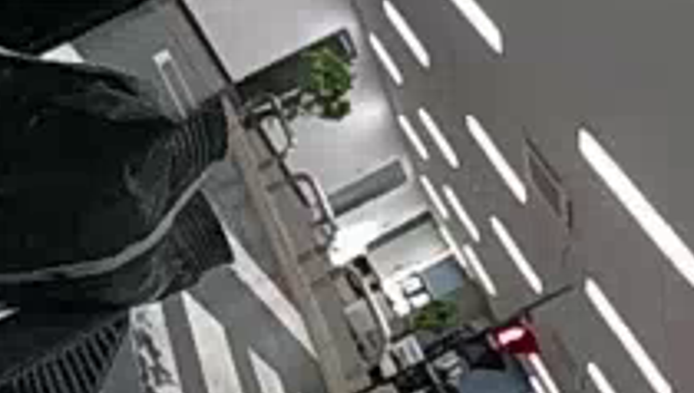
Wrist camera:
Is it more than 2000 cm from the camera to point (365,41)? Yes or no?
no
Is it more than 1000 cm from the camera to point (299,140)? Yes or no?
no
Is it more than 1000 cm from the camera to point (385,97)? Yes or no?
no
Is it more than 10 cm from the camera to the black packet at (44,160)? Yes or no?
yes
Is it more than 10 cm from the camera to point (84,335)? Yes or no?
yes
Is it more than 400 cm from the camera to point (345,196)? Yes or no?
yes
